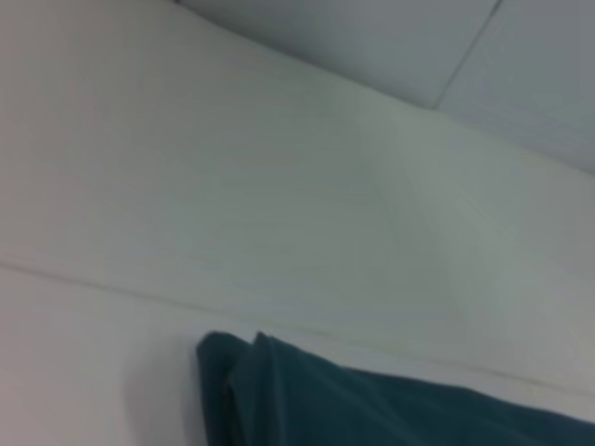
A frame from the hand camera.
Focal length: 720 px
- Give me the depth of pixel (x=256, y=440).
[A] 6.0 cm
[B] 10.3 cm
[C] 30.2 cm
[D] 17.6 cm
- C
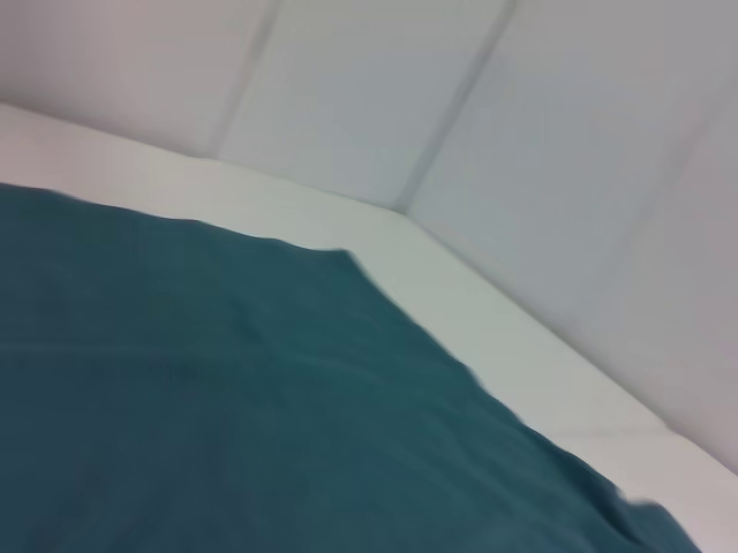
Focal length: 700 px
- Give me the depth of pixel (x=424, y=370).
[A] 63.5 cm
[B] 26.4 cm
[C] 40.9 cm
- A
